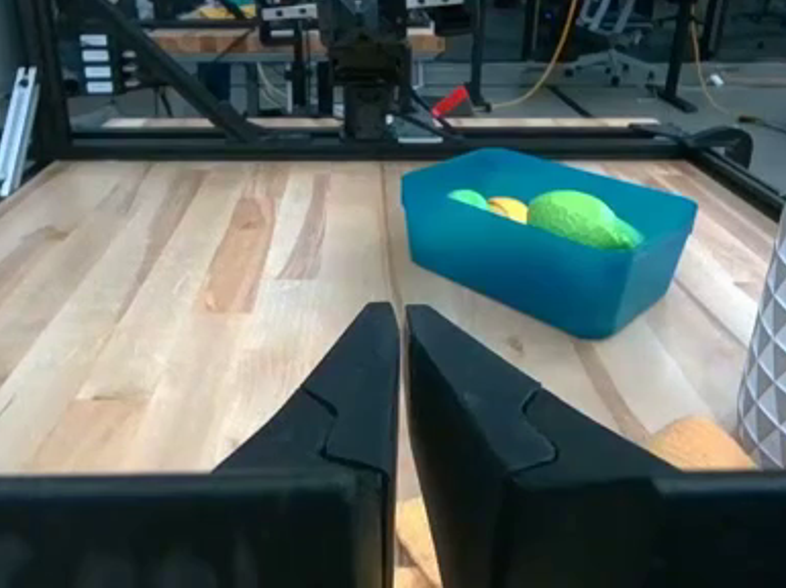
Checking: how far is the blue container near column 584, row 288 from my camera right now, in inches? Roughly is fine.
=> around 16 inches
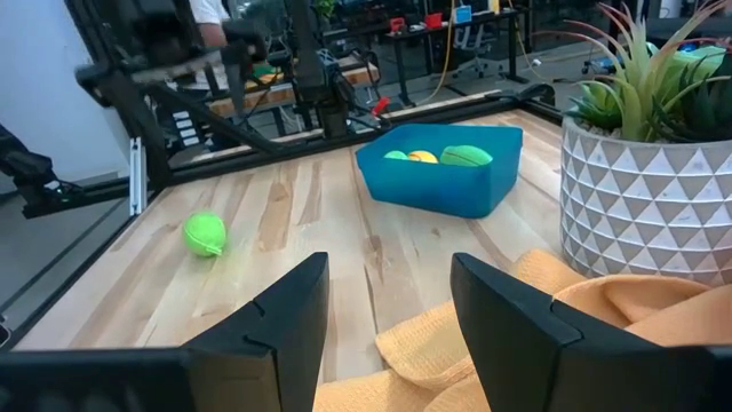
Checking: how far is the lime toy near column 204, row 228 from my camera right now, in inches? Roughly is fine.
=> around 18 inches
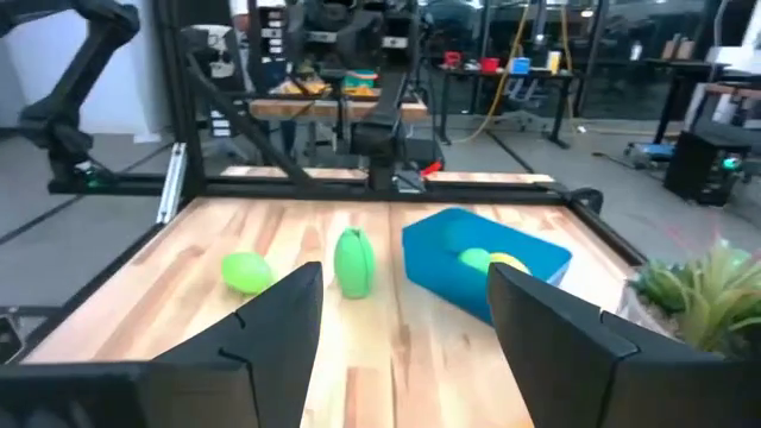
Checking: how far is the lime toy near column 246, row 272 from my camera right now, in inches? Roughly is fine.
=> around 18 inches
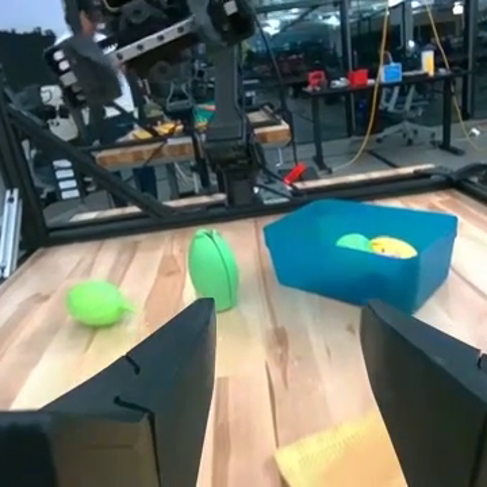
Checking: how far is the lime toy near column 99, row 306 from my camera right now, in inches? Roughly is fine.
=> around 18 inches
